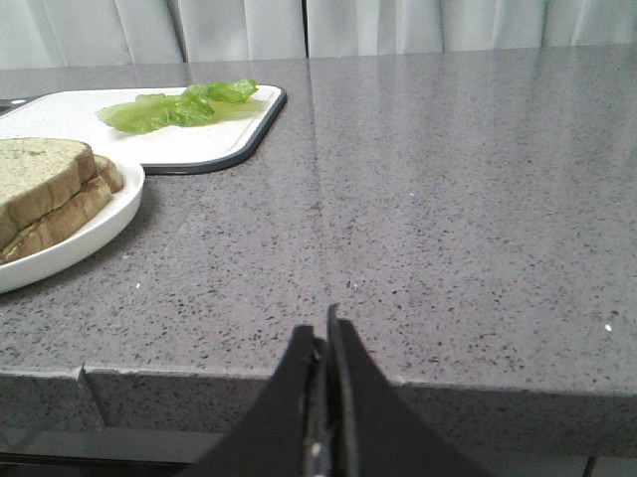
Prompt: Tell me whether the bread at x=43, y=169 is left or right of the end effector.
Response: Left.

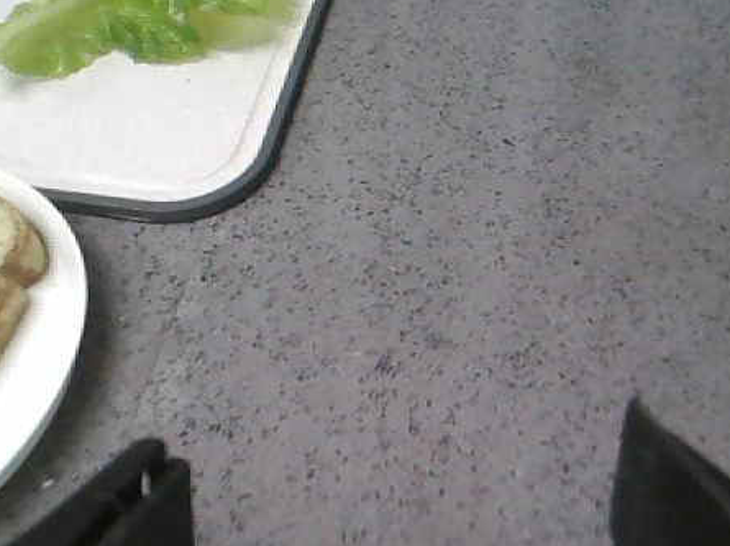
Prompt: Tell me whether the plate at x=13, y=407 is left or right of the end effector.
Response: Left.

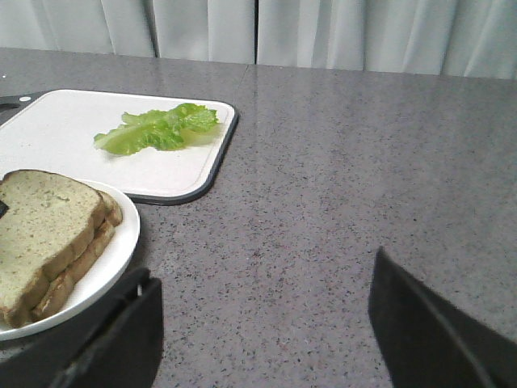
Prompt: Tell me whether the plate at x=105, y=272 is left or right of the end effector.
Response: Left.

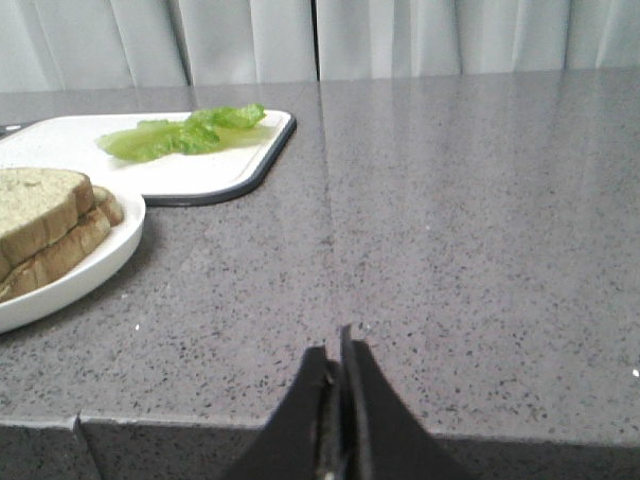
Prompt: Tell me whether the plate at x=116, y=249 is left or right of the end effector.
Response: Left.

